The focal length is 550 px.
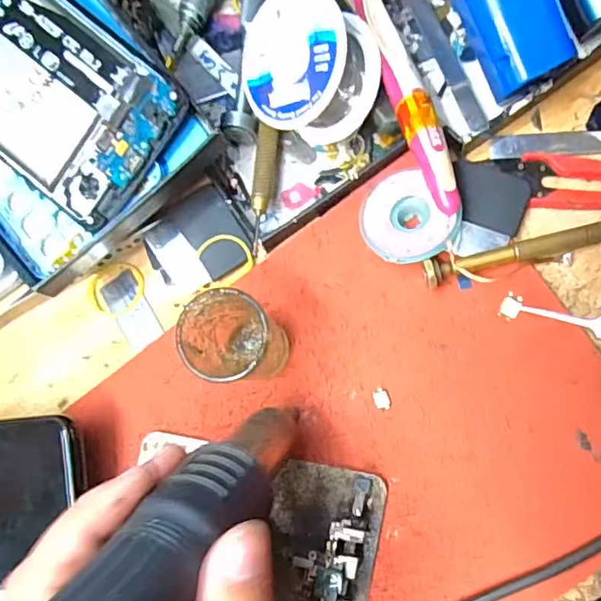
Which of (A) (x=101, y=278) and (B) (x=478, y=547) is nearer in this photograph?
(B) (x=478, y=547)

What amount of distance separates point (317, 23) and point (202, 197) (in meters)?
0.090

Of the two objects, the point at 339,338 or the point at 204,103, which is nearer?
the point at 339,338

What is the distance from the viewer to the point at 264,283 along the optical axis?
271 millimetres

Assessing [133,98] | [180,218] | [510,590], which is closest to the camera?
[510,590]

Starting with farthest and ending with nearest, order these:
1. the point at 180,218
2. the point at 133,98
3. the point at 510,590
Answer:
the point at 180,218
the point at 133,98
the point at 510,590

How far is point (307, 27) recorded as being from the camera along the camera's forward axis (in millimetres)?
244

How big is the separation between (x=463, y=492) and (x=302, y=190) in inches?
6.42

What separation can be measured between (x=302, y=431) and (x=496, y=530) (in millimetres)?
99

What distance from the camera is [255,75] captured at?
10.30 inches

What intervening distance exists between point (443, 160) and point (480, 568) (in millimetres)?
179

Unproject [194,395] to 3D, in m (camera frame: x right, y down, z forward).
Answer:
(-0.049, 0.048, 0.267)

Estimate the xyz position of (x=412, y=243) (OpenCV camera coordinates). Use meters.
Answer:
(0.051, -0.024, 0.244)

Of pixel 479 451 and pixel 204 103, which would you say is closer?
pixel 479 451

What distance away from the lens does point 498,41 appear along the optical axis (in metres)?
0.236

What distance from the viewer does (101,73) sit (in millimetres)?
251

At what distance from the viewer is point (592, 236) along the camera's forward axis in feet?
0.775

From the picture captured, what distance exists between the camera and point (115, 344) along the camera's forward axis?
0.943 feet

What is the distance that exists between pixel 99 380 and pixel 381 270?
150mm

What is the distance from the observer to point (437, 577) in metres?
0.222

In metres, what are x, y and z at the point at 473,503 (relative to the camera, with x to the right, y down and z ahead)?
(0.078, 0.092, 0.227)

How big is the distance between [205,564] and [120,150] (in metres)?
0.172

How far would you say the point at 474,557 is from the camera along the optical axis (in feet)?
0.724
